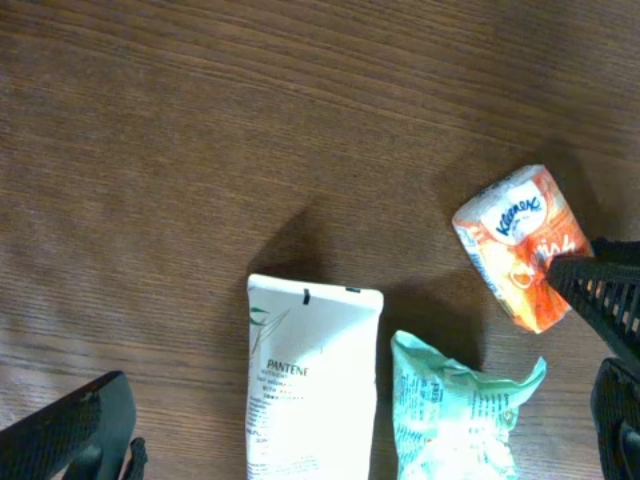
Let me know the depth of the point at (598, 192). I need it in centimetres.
23.4 centimetres.
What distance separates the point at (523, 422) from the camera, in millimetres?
249 millimetres.
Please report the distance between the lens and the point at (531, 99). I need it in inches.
8.9 inches.
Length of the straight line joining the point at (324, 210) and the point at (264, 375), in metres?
0.088 metres.
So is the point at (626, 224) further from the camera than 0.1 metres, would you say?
Yes.
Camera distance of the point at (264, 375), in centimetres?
20.7 centimetres.
